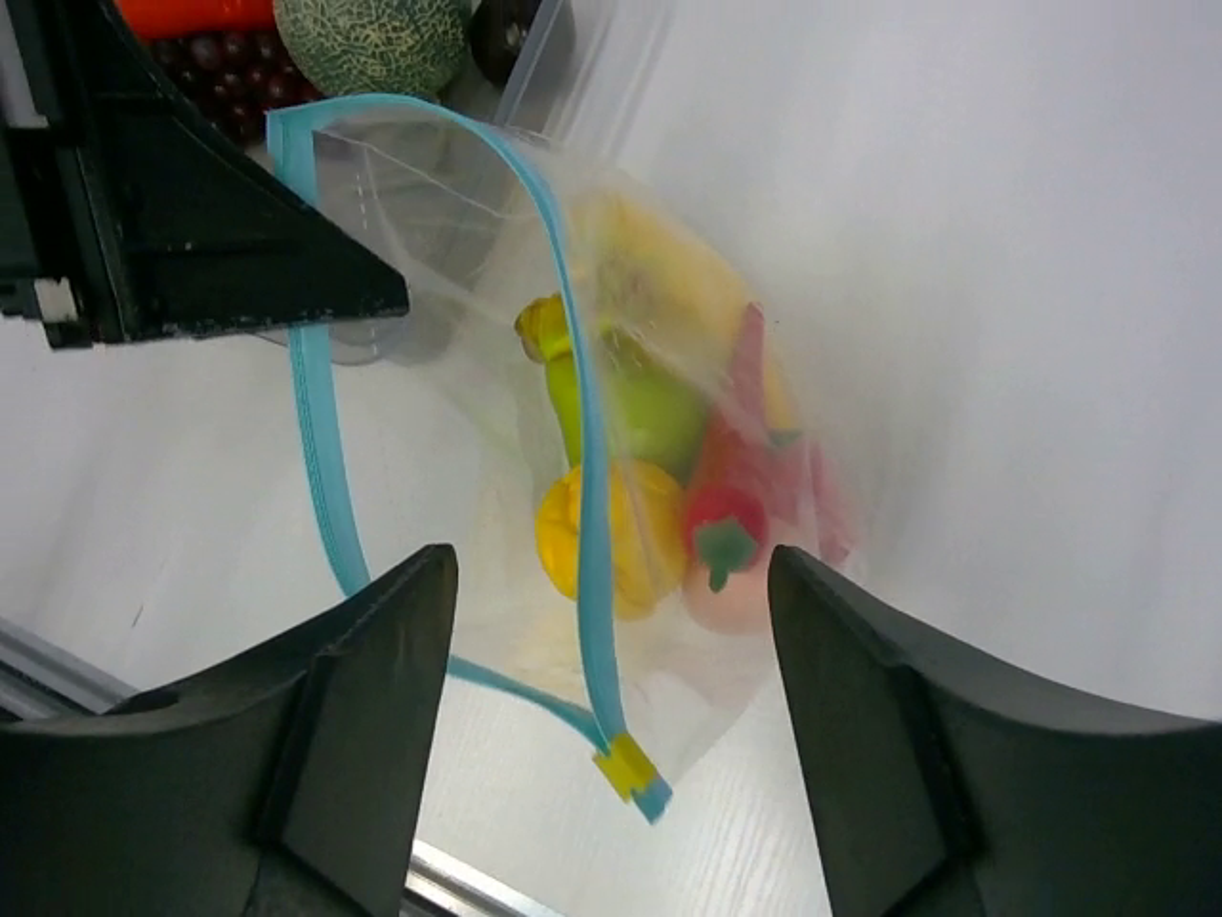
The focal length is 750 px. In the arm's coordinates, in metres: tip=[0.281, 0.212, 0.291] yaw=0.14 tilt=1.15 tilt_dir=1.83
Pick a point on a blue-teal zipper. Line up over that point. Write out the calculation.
Blue-teal zipper: at (291, 128)
Where the gripper would land: (743, 629)
Offset right in the picture ≈ -0.107 m
Offset up in the picture ≈ 0.139 m
Picture right, in the arm's axes = (cos(yaw), sin(yaw)) = (cos(0.14), sin(0.14)) = (0.990, 0.140)
Picture up, in the arm's axes = (-sin(yaw), cos(yaw)) = (-0.140, 0.990)
Move = offset right * picture right + offset up * picture up = -0.107 * (0.990, 0.140) + 0.139 * (-0.140, 0.990) = (-0.125, 0.123) m
Target = tip + move = (0.281, 0.212) + (-0.125, 0.123) = (0.156, 0.335) m
Distance to move = sqrt((-0.125)^2 + 0.123^2) = 0.175 m
Lined up before the move (within 0.02 m)? 0.175 >= 0.02, so no
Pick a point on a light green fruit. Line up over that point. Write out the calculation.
Light green fruit: at (354, 46)
Where the gripper would land: (743, 629)
Offset right in the picture ≈ -0.200 m
Offset up in the picture ≈ 0.333 m
Picture right, in the arm's axes = (cos(yaw), sin(yaw)) = (cos(0.14), sin(0.14)) = (0.990, 0.140)
Picture up, in the arm's axes = (-sin(yaw), cos(yaw)) = (-0.140, 0.990)
Move = offset right * picture right + offset up * picture up = -0.200 * (0.990, 0.140) + 0.333 * (-0.140, 0.990) = (-0.245, 0.302) m
Target = tip + move = (0.281, 0.212) + (-0.245, 0.302) = (0.036, 0.514) m
Distance to move = sqrt((-0.245)^2 + 0.302^2) = 0.389 m
Lined up before the move (within 0.02 m)? 0.389 >= 0.02, so no
